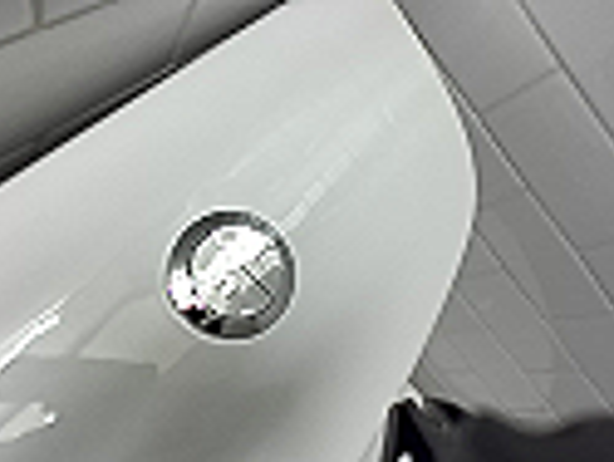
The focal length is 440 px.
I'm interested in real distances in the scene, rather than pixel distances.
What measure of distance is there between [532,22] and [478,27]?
4.1 centimetres

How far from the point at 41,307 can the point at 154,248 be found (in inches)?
1.90

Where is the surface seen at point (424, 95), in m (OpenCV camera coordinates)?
(0.083, -0.095, 0.307)

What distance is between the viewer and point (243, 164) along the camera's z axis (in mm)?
231

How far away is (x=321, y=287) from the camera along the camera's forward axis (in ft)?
0.760

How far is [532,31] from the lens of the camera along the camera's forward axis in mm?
320

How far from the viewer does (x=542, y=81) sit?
0.334 meters

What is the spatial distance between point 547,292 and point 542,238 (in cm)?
7.1

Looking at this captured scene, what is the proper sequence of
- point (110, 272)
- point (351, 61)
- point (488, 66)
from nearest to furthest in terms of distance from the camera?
point (110, 272), point (351, 61), point (488, 66)

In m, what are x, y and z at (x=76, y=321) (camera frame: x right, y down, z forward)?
(-0.092, 0.037, 0.180)

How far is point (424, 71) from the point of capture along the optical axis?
31.4cm

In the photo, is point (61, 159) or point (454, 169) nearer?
point (61, 159)

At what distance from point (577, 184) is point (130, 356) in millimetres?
362

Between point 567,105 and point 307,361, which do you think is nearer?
point 307,361

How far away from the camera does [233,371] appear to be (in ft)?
0.663

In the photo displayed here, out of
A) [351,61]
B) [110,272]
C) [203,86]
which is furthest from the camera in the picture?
[351,61]

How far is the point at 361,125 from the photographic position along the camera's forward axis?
0.272 metres

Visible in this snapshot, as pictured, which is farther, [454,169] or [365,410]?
[454,169]

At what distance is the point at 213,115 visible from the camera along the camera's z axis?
230 mm

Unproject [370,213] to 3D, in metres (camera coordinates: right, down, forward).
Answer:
(0.038, -0.010, 0.258)

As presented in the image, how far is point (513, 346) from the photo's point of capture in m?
0.530

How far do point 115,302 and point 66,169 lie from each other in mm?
60
